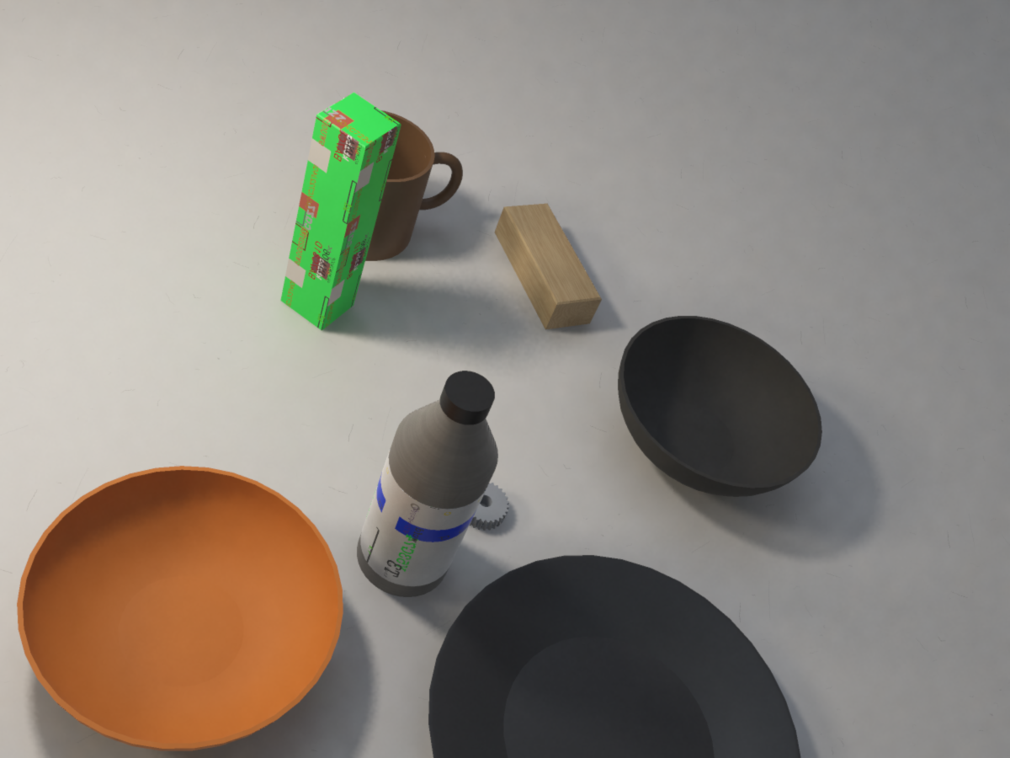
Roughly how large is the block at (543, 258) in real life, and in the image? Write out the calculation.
Physical span ≈ 12.2 cm
Endpoints: (516, 206), (578, 324)
Span in the image = √((578 − 516)² + (324 − 206)²) = 133 px
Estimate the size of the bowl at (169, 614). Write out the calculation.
Physical span ≈ 18.4 cm
Endpoints: (58, 704), (300, 510)
Span in the image = √((300 − 58)² + (704 − 510)²) = 310 px
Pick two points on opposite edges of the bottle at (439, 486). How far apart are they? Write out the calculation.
Physical span ≈ 6.3 cm
Endpoints: (385, 462), (478, 504)
Span in the image = √((478 − 385)² + (504 − 462)²) = 102 px
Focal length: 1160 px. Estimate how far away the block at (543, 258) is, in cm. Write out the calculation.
Distance from the camera = focal length × physical span ÷ span in the image = 1160 × 12.2 ÷ 133 = 106.4 cm
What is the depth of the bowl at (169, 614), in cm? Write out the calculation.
Distance from the camera = focal length × physical span ÷ span in the image = 1160 × 18.4 ÷ 310 = 68.9 cm
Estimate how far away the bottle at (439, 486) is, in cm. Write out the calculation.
Distance from the camera = focal length × physical span ÷ span in the image = 1160 × 6.3 ÷ 102 = 71.6 cm
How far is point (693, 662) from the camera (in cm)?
80.8
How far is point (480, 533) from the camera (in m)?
0.84
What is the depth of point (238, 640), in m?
0.73
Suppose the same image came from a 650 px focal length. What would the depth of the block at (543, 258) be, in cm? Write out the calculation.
Distance from the camera = focal length × physical span ÷ span in the image = 650 × 12.2 ÷ 133 = 59.6 cm
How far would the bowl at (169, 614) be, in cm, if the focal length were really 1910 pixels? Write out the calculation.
Distance from the camera = focal length × physical span ÷ span in the image = 1910 × 18.4 ÷ 310 = 113.4 cm
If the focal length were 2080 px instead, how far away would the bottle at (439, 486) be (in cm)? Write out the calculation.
Distance from the camera = focal length × physical span ÷ span in the image = 2080 × 6.3 ÷ 102 = 128.5 cm
